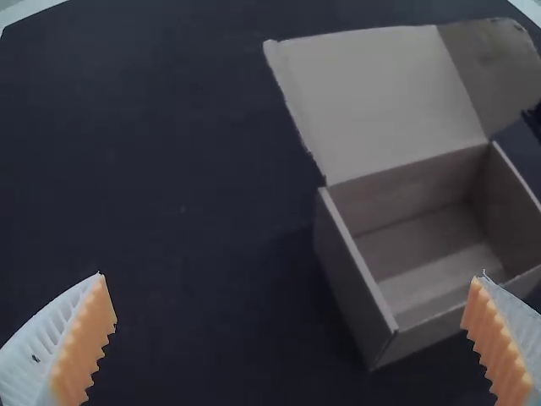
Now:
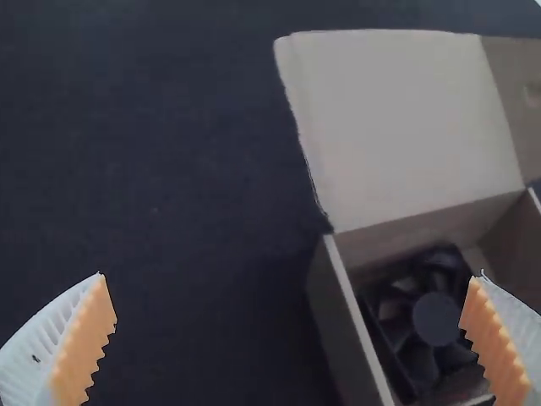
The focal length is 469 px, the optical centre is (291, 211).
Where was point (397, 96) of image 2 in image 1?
[365, 78]
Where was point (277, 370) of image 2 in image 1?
[300, 320]
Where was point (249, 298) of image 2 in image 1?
[269, 264]
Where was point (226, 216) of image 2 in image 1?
[242, 202]
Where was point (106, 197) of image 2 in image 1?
[137, 201]
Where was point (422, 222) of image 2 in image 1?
[402, 177]
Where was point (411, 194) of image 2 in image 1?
[388, 152]
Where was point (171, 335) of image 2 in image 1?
[206, 303]
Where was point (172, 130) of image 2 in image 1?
[186, 141]
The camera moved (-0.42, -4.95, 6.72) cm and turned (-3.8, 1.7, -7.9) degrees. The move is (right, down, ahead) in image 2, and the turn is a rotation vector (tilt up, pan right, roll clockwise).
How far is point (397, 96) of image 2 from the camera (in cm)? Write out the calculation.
In image 1: (365, 78)
Lens distortion: too large to triangulate
Estimated depth ~ 30.4 cm
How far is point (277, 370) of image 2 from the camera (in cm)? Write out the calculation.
In image 1: (300, 320)
Lens distortion: too large to triangulate
Estimated depth ~ 31.9 cm
